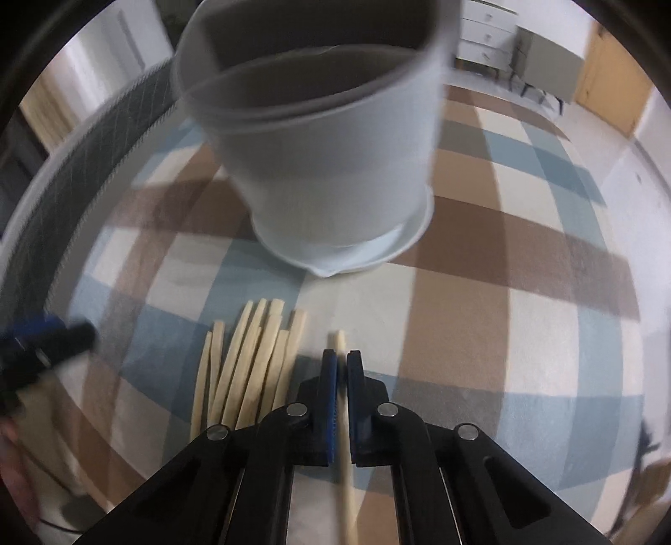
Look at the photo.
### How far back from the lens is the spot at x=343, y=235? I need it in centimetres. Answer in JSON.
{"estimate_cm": 11.3}

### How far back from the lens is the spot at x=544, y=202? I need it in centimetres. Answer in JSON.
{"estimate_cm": 16.1}

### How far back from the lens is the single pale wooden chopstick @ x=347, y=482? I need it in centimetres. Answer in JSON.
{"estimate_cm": 10.4}

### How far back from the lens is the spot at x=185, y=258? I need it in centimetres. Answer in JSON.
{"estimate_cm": 16.9}

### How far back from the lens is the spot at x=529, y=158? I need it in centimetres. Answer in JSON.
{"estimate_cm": 18.4}

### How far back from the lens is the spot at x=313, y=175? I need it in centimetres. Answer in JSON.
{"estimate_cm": 7.8}

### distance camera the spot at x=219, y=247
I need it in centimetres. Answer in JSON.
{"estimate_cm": 16.8}

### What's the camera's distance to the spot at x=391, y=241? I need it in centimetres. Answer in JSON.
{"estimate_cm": 13.6}

